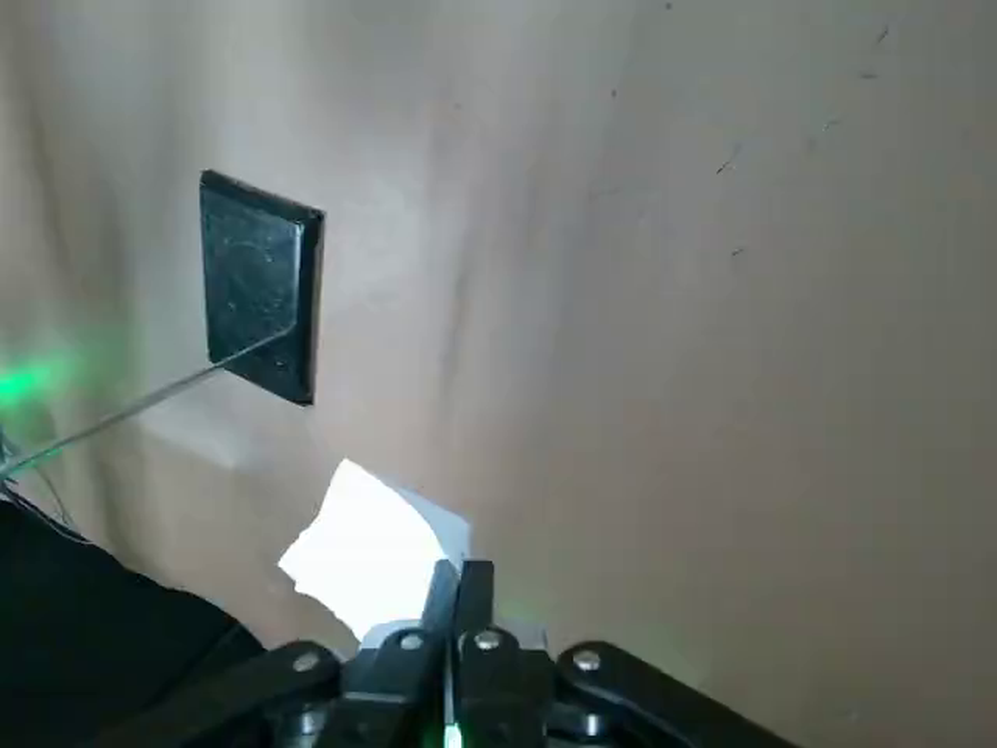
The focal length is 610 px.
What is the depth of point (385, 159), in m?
0.481
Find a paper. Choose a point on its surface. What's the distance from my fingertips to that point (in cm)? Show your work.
Where the fingertips would meet: pixel (467, 588), depth ≈ 15.6 cm
Paper: pixel (373, 541), depth ≈ 17.3 cm
Ahead = object depth - fingertip depth = 17.3 - 15.6 = 1.7 cm
Right of the fingertips ≈ -2.8 cm
Down from the fingertips ≈ -0.7 cm
Straight-line distance = sqrt(ahead^2 + right^2 + down^2) = sqrt(1.7^2 + (-2.8)^2 + (-0.7)^2) = 3.3 cm
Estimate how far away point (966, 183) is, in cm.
33.6
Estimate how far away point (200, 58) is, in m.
0.514
